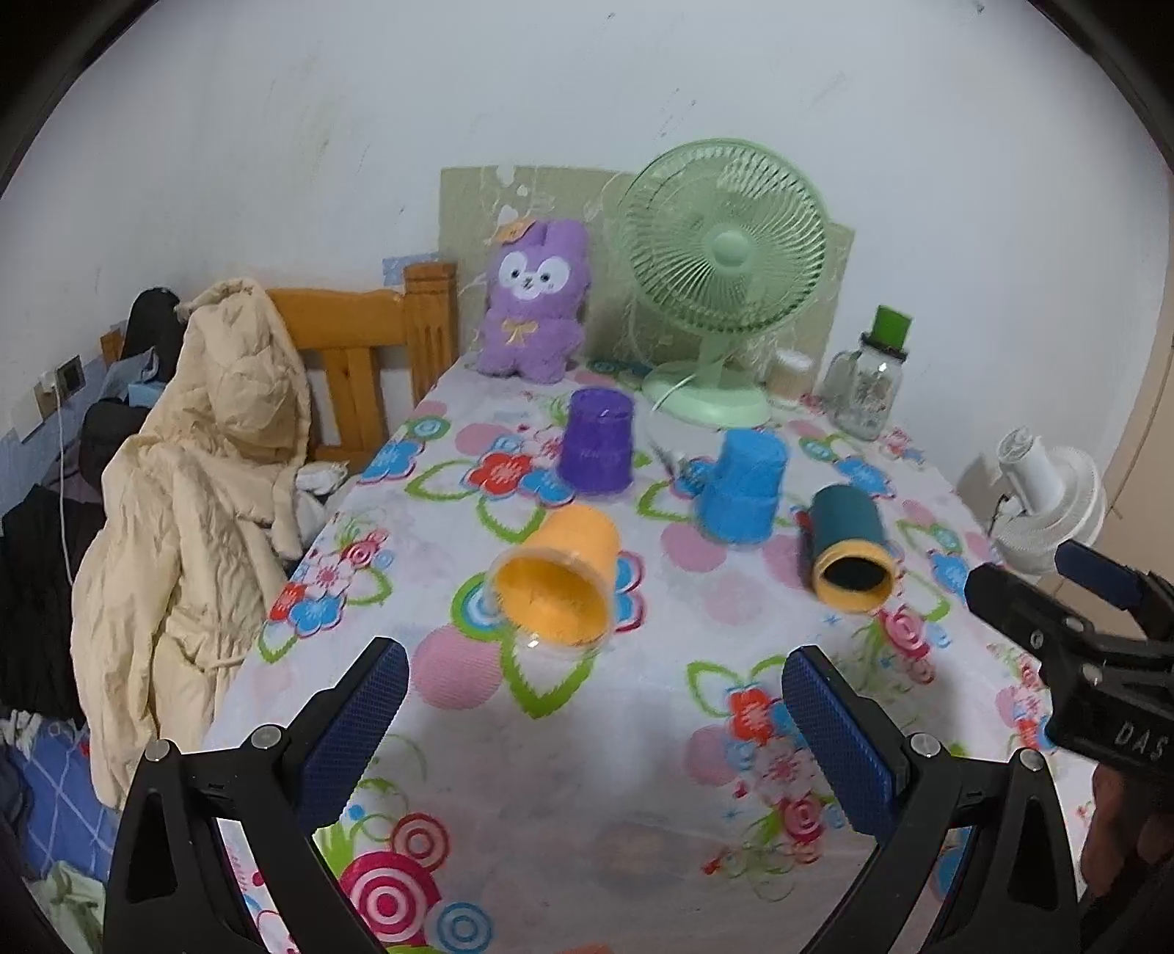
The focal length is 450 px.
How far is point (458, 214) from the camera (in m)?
0.514
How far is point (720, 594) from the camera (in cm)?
31.3
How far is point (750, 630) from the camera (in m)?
0.289
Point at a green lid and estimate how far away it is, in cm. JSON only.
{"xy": [891, 326], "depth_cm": 45.5}
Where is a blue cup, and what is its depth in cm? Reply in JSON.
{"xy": [743, 486], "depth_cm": 32.5}
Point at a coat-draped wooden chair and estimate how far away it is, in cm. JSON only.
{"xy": [221, 441], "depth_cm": 48.2}
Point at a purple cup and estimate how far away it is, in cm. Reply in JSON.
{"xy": [596, 441], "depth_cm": 35.6}
